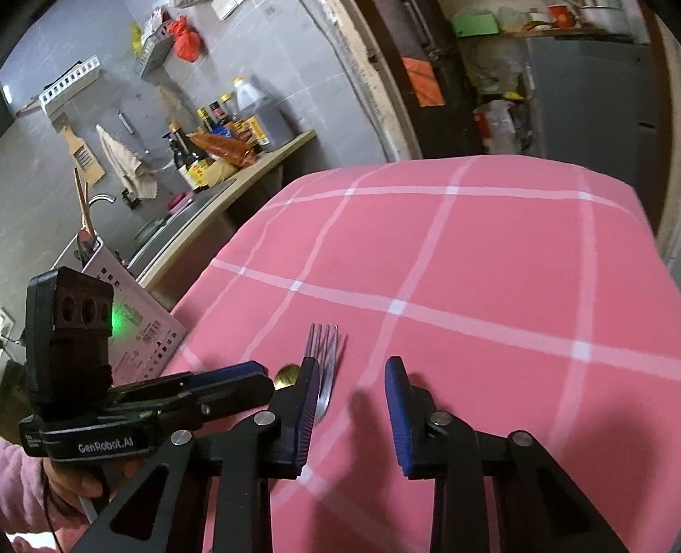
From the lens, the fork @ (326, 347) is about 16.2 centimetres away.
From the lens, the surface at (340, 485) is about 10.1 centimetres away.
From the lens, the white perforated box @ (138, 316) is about 22.4 centimetres away.
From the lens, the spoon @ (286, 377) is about 15.6 centimetres away.
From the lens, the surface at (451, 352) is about 12.2 centimetres away.
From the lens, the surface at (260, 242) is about 31.1 centimetres away.
